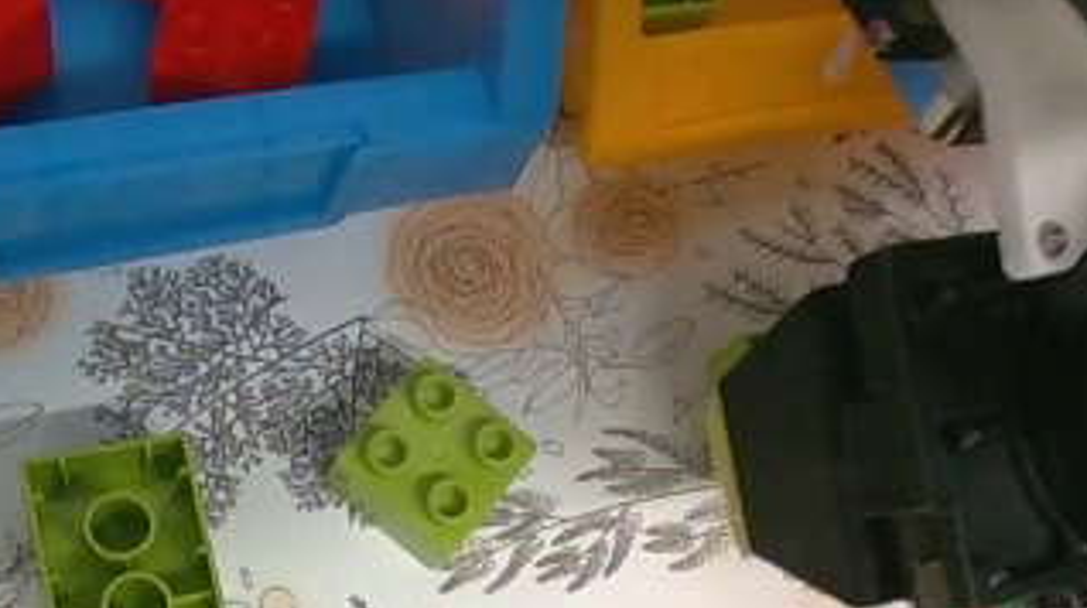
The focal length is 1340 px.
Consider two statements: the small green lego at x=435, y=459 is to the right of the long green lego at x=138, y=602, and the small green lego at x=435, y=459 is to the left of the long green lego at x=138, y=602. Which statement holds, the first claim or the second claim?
the first claim
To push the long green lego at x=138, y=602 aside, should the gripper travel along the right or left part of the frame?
left
